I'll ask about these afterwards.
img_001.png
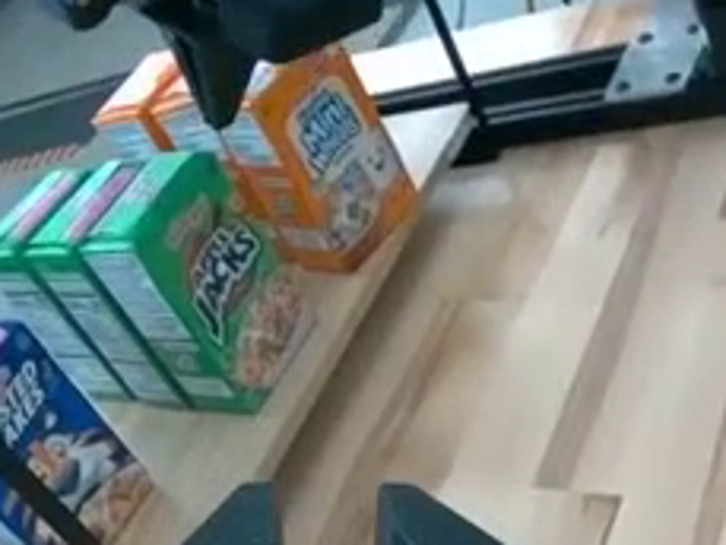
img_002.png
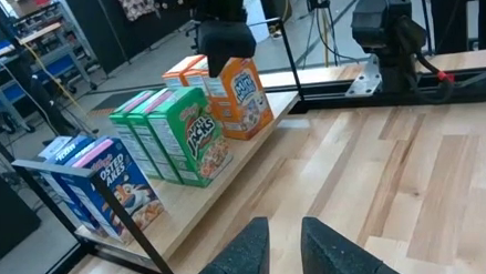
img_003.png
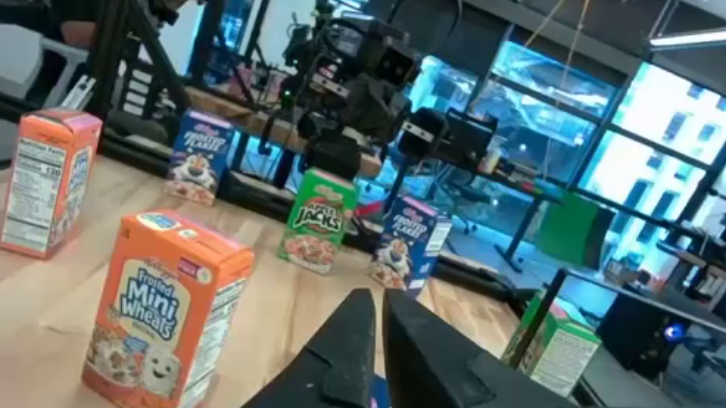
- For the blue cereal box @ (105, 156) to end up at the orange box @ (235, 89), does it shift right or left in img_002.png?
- right
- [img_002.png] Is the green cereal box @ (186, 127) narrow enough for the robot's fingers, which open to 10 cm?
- yes
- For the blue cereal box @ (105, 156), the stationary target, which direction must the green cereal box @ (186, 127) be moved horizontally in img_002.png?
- left
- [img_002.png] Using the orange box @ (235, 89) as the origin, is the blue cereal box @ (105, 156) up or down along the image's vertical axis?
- down
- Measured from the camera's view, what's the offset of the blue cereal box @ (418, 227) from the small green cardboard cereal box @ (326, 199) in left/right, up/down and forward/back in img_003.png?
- 12.1 cm right, 3.4 cm down and 3.3 cm forward
